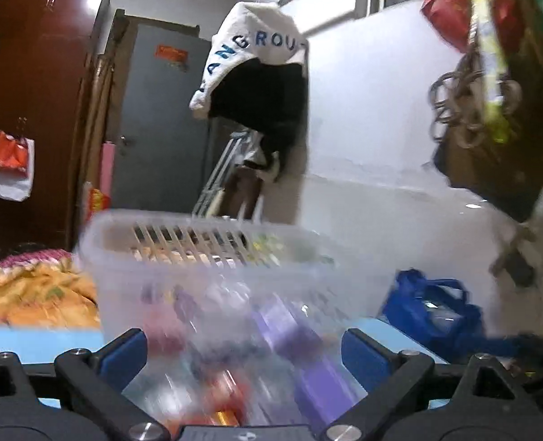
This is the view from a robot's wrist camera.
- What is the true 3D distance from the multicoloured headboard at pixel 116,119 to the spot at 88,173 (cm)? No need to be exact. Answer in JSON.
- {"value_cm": null}
